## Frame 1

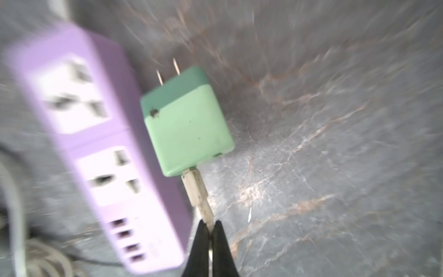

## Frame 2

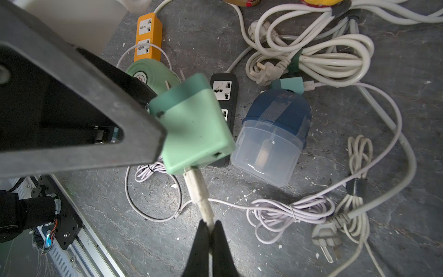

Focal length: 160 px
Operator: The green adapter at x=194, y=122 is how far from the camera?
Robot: about 7.9 cm
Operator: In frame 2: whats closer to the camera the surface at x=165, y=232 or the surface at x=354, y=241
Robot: the surface at x=354, y=241
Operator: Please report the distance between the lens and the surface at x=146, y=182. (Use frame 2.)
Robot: about 33.3 cm
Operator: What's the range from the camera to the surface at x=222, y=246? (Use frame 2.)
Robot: about 7.2 cm
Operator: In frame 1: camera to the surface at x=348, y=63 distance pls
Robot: about 10.3 cm
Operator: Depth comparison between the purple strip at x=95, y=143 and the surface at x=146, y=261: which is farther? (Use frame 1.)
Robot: the surface at x=146, y=261
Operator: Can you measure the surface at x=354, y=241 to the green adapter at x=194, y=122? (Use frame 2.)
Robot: about 27.2 cm
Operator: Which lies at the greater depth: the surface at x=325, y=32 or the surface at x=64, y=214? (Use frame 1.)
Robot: the surface at x=64, y=214
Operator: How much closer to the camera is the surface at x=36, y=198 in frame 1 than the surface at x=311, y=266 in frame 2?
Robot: 8.3 cm
